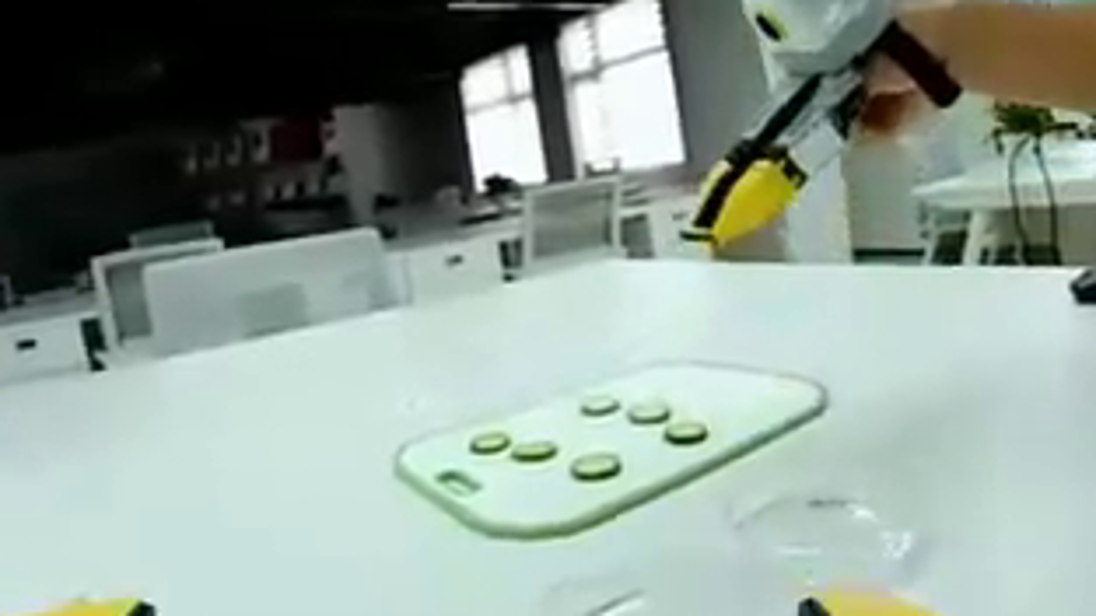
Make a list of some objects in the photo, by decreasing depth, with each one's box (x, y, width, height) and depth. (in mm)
- white chair: [522, 175, 101, 101], 2927 mm
- white chair: [91, 238, 133, 119], 2135 mm
- white chair: [140, 228, 259, 126], 1195 mm
- white cutting board: [396, 364, 430, 175], 454 mm
- clear glass bowl: [728, 490, 193, 105], 303 mm

